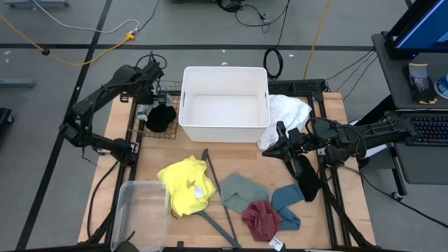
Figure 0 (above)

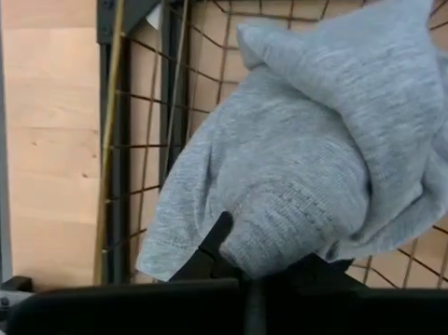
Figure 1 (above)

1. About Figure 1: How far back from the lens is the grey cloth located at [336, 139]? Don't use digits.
Nine centimetres.
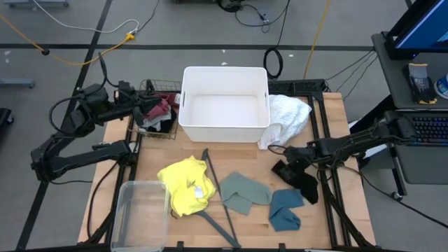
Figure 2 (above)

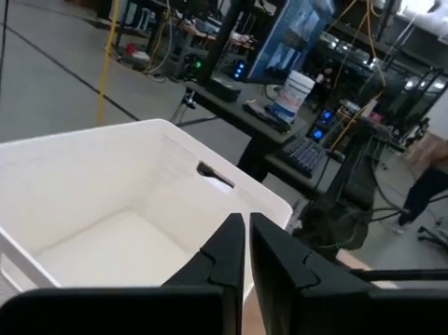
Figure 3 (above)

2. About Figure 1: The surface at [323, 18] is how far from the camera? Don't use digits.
Twenty-five centimetres.
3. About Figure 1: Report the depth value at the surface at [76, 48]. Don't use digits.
Twenty-seven centimetres.
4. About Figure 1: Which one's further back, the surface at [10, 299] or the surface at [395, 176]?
The surface at [10, 299].
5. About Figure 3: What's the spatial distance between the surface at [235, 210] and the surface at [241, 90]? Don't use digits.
Ninety-six centimetres.
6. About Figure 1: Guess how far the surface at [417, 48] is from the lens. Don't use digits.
Ten centimetres.
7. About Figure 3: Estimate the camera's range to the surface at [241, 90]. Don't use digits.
One hundred forty-one centimetres.
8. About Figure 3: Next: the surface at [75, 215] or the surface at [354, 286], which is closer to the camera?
The surface at [354, 286].
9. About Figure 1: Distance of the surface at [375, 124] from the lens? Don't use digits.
Nine centimetres.
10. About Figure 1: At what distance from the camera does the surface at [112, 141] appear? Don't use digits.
Twenty-six centimetres.
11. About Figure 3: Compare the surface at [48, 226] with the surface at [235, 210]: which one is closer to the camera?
The surface at [48, 226].
